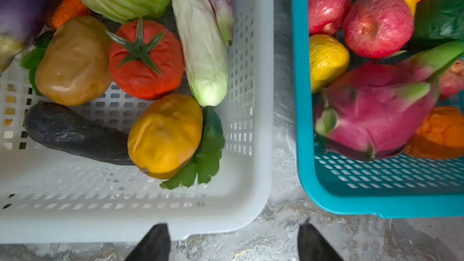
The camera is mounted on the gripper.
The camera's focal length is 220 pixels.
(1) The round orange vegetable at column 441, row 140 remains still. In the picture, must the white basket at column 5, row 190 travel down or up to get to it?
Solution: up
(2) In the displayed image, does the red tomato at column 148, row 85 lie down or up relative to the white basket at column 5, row 190?
Solution: up
(3) Horizontally in the image, is the red tomato at column 148, row 85 on the left or the right of the white basket at column 5, row 190?
Solution: right
(4) Could you check if the white basket at column 5, row 190 is to the left or right of the round orange vegetable in this image?
Solution: left
